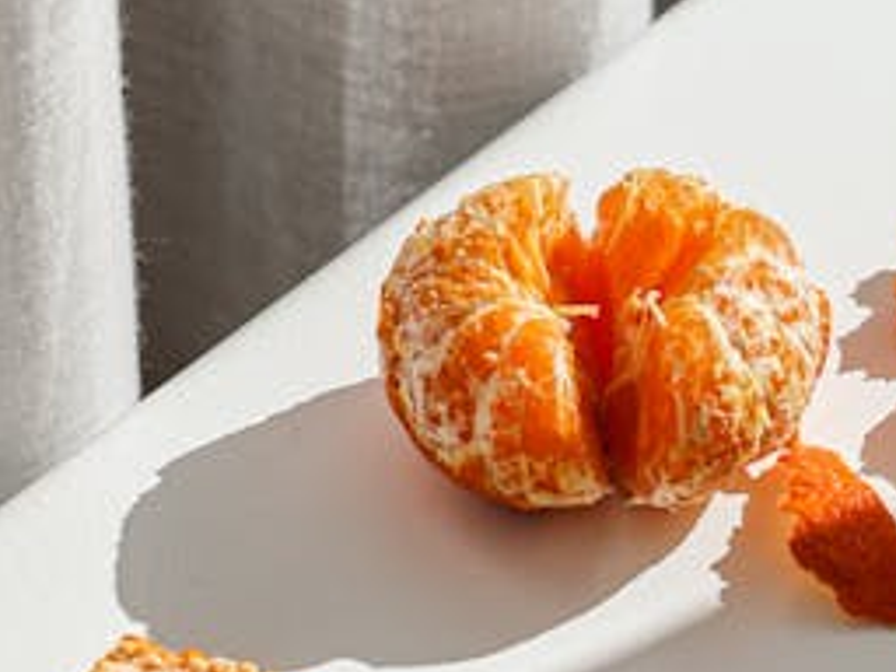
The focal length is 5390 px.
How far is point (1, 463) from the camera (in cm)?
72.1
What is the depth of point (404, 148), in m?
0.792
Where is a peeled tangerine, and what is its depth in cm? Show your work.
Pixel: (600, 344)
Edge pixels: (379, 344), (831, 337)
Size in the image = sqrt((831 - 379)^2 + (344 - 337)^2) = 452 px
Actual size: about 5.8 cm
Depth = focal length * actual size / size in the image = 5390 * 5.8 / 452 = 69.2 cm
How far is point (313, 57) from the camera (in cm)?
78.1
